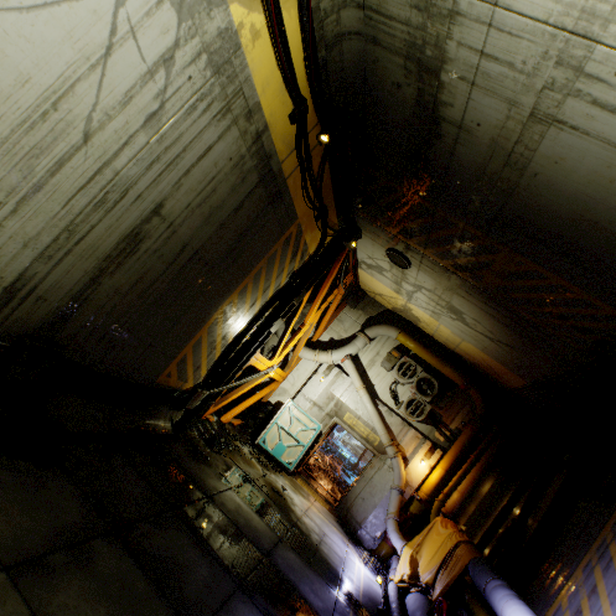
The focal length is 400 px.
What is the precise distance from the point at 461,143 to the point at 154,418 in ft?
25.7

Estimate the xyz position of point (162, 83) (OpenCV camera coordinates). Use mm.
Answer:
(-1548, -2378, 4195)

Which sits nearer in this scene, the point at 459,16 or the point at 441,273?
the point at 459,16

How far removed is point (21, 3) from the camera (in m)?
2.93

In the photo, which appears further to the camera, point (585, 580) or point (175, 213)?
point (585, 580)

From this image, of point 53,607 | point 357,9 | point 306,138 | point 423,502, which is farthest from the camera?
point 423,502

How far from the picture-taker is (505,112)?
5.27 metres

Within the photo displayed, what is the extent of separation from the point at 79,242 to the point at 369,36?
4.84 meters

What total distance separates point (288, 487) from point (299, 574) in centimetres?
492

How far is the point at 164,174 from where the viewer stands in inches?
193

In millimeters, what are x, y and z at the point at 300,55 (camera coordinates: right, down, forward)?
(-117, -3521, 5578)

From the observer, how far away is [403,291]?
43.1 feet

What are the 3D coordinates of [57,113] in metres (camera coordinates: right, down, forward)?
(-2.28, -1.76, 3.55)

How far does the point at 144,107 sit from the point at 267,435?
11.7 m

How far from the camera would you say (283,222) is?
7986mm

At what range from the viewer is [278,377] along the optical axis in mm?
14592

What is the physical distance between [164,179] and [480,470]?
12.7 metres

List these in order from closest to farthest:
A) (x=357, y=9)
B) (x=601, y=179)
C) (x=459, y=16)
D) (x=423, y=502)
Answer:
(x=459, y=16), (x=601, y=179), (x=357, y=9), (x=423, y=502)

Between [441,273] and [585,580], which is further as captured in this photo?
[441,273]

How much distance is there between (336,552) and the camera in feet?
33.8

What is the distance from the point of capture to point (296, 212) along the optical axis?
818cm

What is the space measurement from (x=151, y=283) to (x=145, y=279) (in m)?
0.17

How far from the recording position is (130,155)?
14.4 ft
